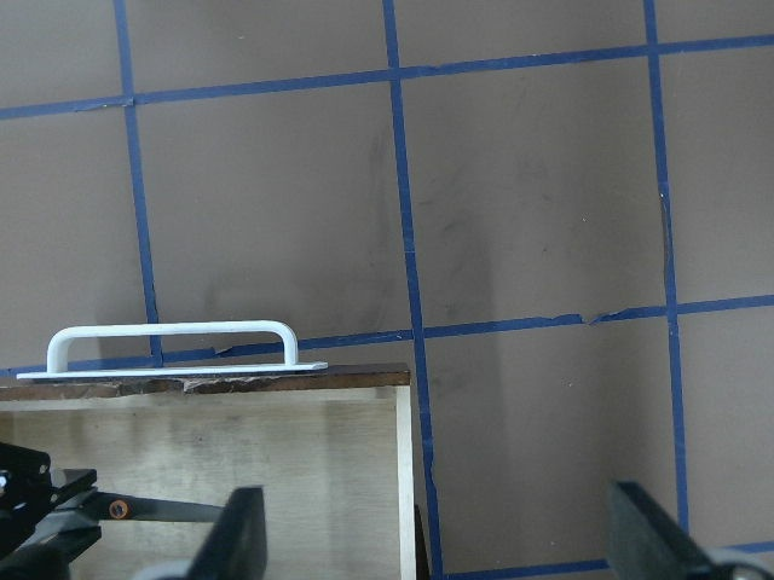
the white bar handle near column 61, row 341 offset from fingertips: Left 232 mm; up 4 mm; forward 216 mm
